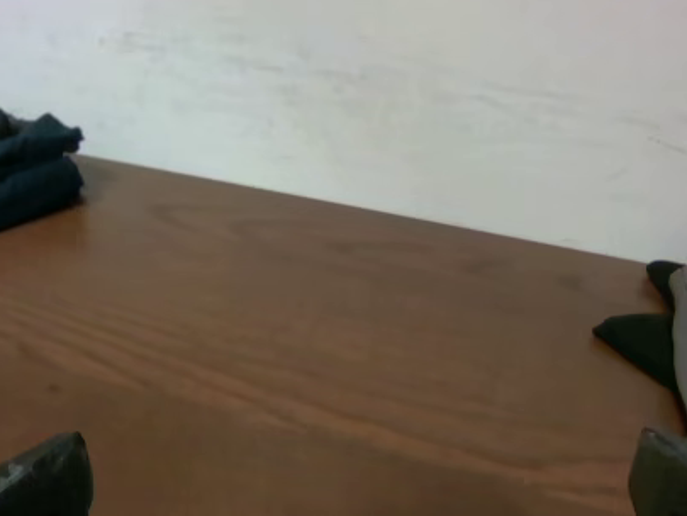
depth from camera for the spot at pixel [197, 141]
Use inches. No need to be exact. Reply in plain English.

In camera coordinates, the spot at pixel [197, 141] has a depth of 26in.

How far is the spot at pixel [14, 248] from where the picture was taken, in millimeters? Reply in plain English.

The distance from the camera to the spot at pixel [14, 248] is 487mm.

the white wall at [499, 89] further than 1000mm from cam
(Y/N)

N

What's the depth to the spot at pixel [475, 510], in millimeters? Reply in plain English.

Looking through the camera, the spot at pixel [475, 510] is about 287mm away.

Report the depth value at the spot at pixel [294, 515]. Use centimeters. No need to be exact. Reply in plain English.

Along the camera's viewing axis, the spot at pixel [294, 515] is 28cm out.

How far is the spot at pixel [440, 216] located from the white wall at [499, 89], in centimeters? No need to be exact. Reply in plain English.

In the real scene, the spot at pixel [440, 216] and the white wall at [499, 89] are separated by 15cm, point to point.

